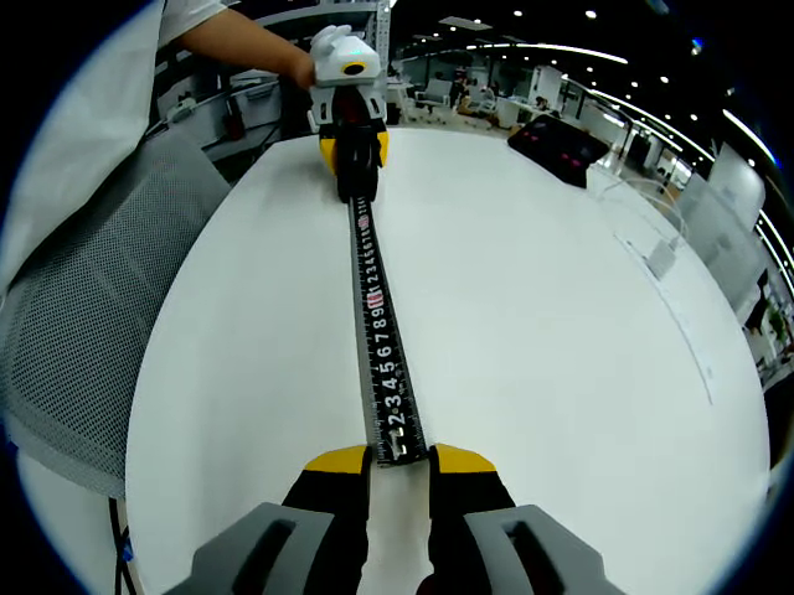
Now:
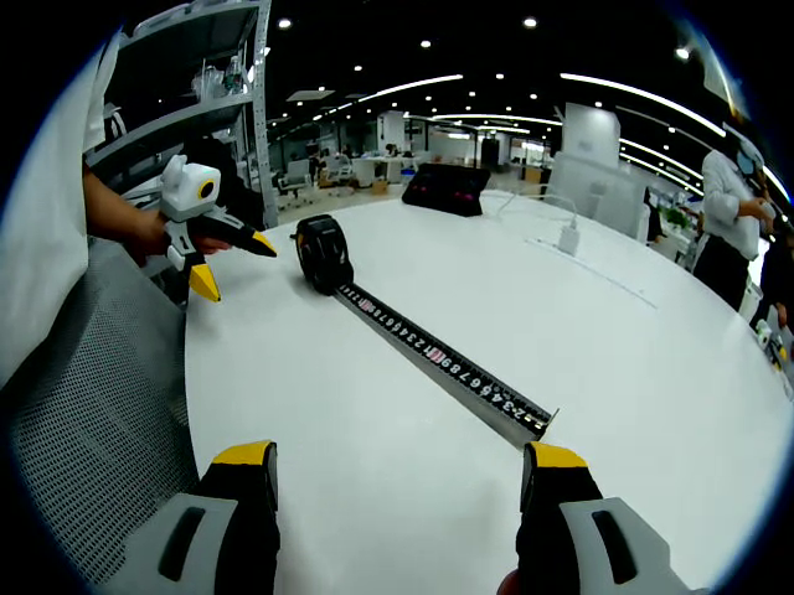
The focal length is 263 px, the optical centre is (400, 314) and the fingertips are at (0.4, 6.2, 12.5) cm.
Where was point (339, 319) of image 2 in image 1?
[335, 229]
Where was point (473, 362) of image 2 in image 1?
[400, 328]
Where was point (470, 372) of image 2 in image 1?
[389, 336]
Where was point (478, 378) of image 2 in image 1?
[390, 348]
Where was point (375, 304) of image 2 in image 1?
[370, 223]
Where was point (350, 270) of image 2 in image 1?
[374, 181]
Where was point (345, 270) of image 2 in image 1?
[369, 179]
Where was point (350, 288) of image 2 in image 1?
[365, 201]
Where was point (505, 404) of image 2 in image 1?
[391, 397]
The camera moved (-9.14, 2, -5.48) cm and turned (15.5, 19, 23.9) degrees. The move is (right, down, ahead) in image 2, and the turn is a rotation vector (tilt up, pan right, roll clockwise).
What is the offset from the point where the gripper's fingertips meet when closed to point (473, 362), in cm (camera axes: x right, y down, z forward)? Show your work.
Same point in image 1: (400, 328)
Lens distortion: small
Corrected for the turn = (400, 328) rotated by (-15.5, -19, -23.9) degrees = (332, 422)
Disparity in x = 332 - 473 = -141 px
Pixels from centre = 332 - 400 = -68 px
Depth = (focal length · move right - pixels from centre · move ahead) / disparity = (263 · (-9.14) - (-68) · (-5.48)) / (-141) = (-2403.82 - 372.64) / (-141) = -2776.46 / (-141) = 19.7 cm
Right of the camera ≈ 5.6 cm
Down from the camera ≈ 3.7 cm
Offset = (right, down, depth) - fingertips = (5.6, 3.7, 19.7) - (0.4, 6.2, 12.5) = (5.2, -2.5, 7.2) cm
Would closing now pinch that exact spot? no
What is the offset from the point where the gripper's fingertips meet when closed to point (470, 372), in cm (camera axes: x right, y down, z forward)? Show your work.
Same point in image 1: (389, 336)
Lens distortion: small
Corrected for the turn = (389, 336) rotated by (-15.5, -19, -23.9) degrees = (323, 437)
Disparity in x = 323 - 470 = -147 px
Pixels from centre = 323 - 400 = -77 px
Depth = (focal length · move right - pixels from centre · move ahead) / disparity = (263 · (-9.14) - (-77) · (-5.48)) / (-147) = (-2403.82 - 421.96) / (-147) = -2825.78 / (-147) = 19.2 cm
Right of the camera ≈ 5.3 cm
Down from the camera ≈ 4.4 cm
Offset = (right, down, depth) - fingertips = (5.3, 4.4, 19.2) - (0.4, 6.2, 12.5) = (4.9, -1.8, 6.7) cm
Would closing now pinch that exact spot? no
